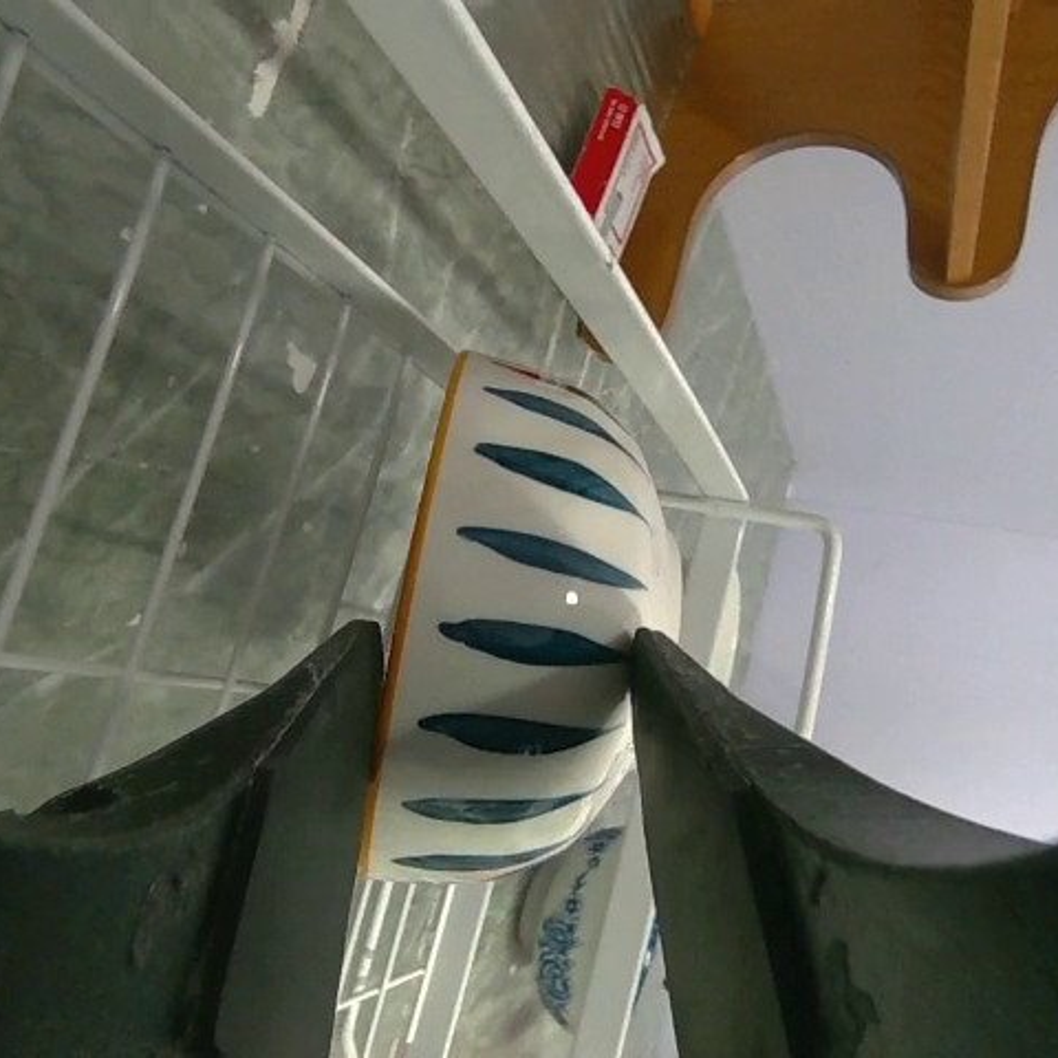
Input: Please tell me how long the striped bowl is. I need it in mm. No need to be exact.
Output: roughly 92 millimeters
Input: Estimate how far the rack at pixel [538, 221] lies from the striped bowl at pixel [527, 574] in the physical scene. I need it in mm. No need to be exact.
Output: roughly 56 millimeters
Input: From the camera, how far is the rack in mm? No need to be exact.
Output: roughly 136 millimeters
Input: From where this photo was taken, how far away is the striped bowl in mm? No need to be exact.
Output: roughly 138 millimeters
